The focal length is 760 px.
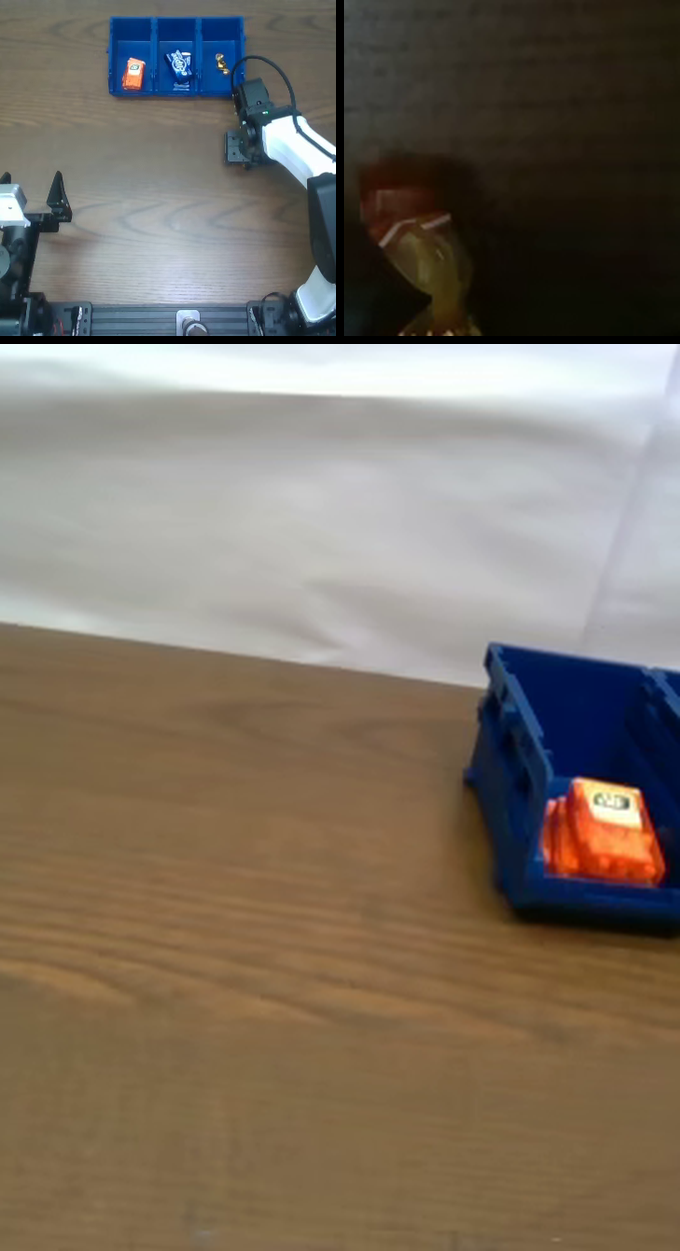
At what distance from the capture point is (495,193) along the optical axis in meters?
0.095

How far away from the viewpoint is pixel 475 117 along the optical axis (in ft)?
0.300

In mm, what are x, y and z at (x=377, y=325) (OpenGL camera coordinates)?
(-18, -20, -100)

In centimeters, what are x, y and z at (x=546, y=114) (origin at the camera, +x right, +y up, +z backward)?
(0.4, 0.7, -9.2)

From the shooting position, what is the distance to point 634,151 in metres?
0.095

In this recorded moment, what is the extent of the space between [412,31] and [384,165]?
0.017 metres

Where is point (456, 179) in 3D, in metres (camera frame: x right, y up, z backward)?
(-0.007, -0.001, -0.094)

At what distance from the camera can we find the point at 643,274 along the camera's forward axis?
10.1 cm

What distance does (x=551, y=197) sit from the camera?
9.6cm

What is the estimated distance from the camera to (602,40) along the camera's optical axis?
3.53 inches

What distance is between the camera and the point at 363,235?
0.312ft

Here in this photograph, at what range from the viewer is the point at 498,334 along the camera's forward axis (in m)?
0.102

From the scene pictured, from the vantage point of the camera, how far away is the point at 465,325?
91 mm
